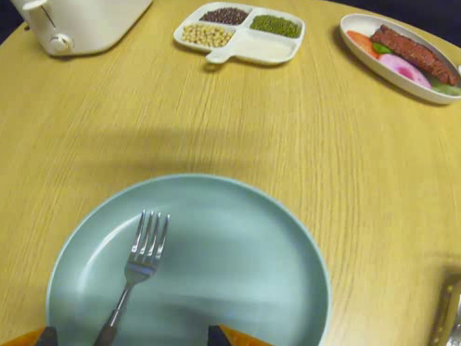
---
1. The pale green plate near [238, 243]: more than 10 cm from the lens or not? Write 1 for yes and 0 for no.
1
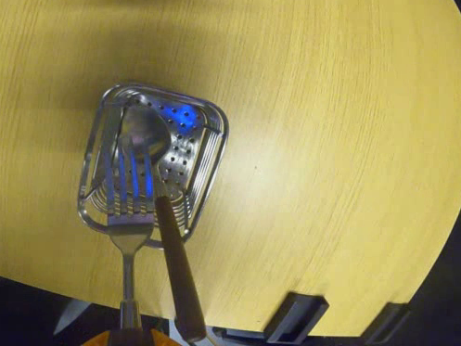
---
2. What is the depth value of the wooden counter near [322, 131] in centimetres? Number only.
28.5
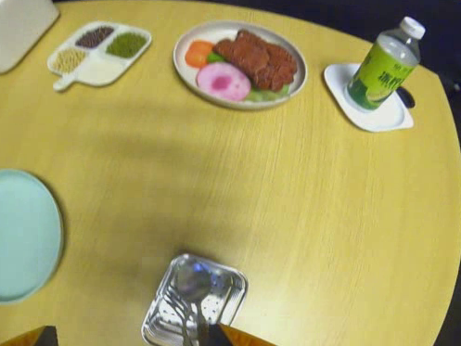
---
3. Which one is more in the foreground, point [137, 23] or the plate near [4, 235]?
plate near [4, 235]
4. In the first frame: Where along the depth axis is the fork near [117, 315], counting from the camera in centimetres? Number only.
17.1
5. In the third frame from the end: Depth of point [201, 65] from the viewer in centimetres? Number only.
34.6
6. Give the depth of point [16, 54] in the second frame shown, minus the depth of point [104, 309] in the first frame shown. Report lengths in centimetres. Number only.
3.6
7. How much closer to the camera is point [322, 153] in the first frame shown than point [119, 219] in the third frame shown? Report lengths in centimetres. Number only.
7.7
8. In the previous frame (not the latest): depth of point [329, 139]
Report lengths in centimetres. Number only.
28.8
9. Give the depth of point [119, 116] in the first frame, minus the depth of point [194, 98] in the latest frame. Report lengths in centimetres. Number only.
-13.1
